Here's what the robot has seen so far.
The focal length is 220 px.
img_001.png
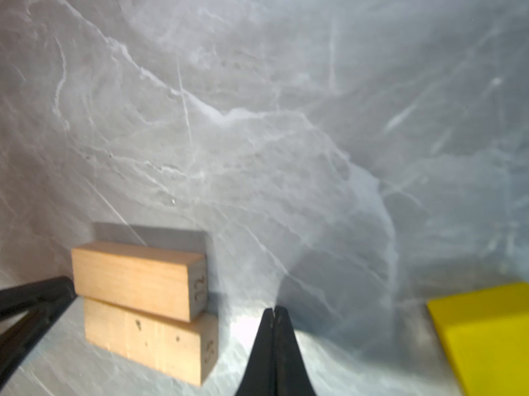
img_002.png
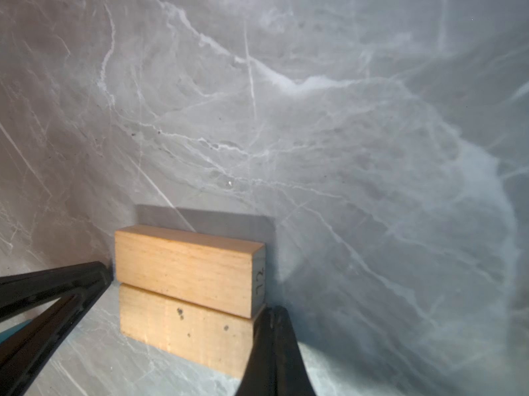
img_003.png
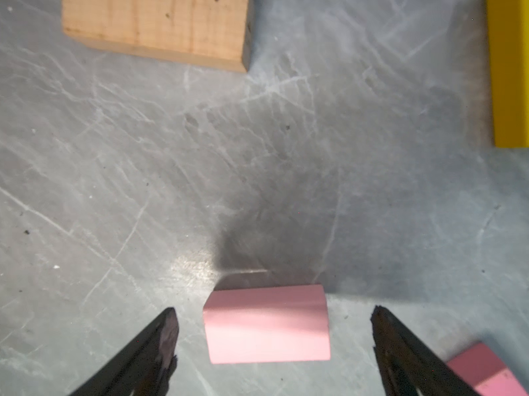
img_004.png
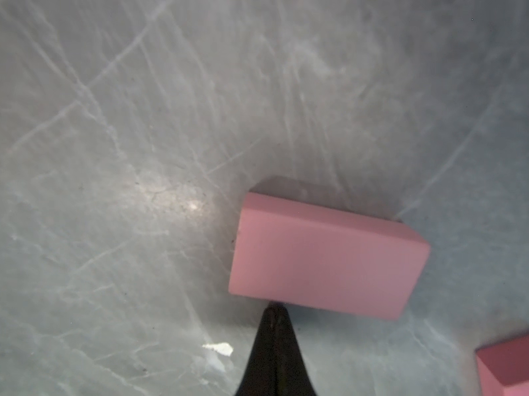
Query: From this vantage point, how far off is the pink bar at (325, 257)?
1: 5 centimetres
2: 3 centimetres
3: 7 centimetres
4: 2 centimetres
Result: 3
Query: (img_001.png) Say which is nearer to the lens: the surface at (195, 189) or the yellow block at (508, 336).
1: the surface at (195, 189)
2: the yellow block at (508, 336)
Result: 2
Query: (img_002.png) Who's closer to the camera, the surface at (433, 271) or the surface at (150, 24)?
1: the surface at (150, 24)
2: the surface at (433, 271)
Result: 2
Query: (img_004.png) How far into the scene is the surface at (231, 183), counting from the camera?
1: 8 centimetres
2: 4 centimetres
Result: 1
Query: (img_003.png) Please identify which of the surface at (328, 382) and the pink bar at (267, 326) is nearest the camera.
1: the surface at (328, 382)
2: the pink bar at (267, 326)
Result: 2
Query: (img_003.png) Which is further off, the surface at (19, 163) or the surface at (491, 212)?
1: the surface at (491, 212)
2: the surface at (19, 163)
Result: 2
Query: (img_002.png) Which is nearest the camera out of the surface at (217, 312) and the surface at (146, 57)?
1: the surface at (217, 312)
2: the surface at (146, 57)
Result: 1
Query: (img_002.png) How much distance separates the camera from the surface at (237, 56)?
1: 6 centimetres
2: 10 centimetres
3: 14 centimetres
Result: 2
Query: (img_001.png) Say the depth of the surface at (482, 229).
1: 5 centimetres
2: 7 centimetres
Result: 2
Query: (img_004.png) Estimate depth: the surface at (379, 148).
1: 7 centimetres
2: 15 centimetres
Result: 1
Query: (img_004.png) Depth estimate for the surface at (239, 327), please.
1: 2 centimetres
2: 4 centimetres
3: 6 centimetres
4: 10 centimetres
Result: 4
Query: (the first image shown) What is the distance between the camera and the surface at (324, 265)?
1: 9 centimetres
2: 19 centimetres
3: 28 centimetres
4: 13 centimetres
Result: 1
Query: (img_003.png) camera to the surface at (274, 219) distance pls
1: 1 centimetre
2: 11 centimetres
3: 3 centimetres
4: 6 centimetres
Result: 2
